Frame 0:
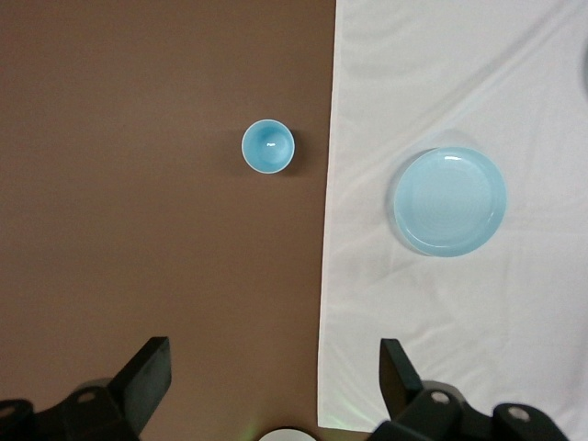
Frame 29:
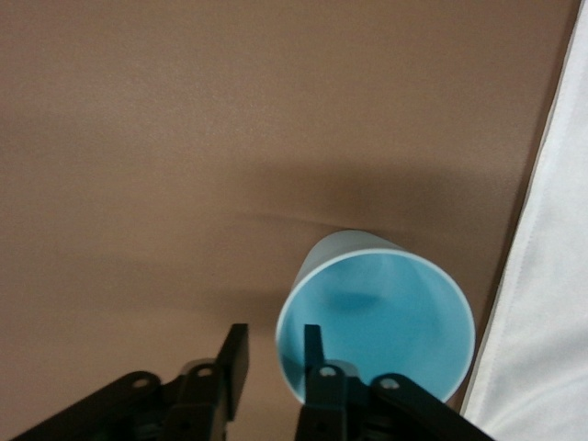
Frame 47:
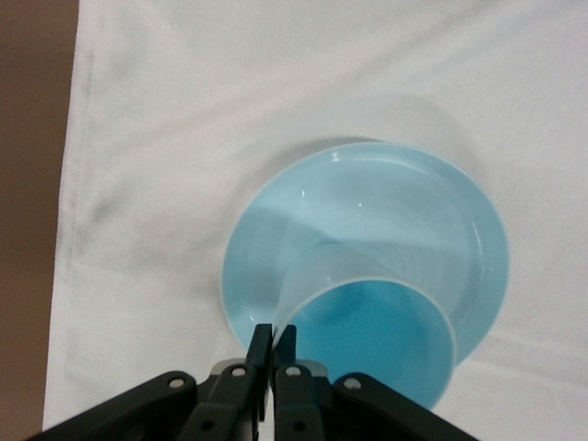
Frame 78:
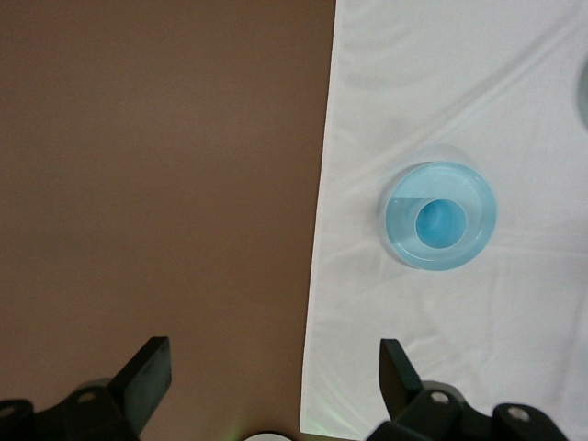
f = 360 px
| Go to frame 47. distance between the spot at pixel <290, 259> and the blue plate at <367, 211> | 5.9 cm |
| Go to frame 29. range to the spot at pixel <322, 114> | 20.1 cm |
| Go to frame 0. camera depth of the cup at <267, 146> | 58.9 cm |
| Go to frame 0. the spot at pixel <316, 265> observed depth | 62.7 cm |
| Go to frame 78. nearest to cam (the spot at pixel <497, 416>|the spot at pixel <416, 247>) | the spot at pixel <497, 416> |
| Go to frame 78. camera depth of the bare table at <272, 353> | 65.7 cm |
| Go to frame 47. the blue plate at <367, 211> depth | 22.9 cm |
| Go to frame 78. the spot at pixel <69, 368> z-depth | 67.6 cm |
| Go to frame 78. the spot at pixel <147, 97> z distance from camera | 58.0 cm |
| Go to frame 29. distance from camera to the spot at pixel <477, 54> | 19.4 cm |
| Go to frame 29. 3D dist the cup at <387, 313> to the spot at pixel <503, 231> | 8.6 cm |
